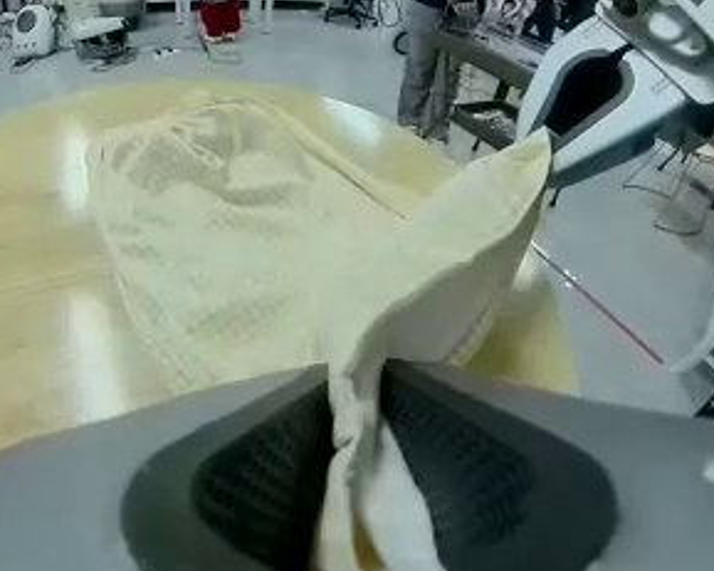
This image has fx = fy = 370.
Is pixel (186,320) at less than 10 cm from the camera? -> no
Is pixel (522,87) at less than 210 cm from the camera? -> yes
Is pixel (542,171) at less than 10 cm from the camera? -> no
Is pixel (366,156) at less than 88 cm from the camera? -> yes
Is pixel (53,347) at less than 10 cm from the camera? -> no
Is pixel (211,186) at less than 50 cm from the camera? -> yes
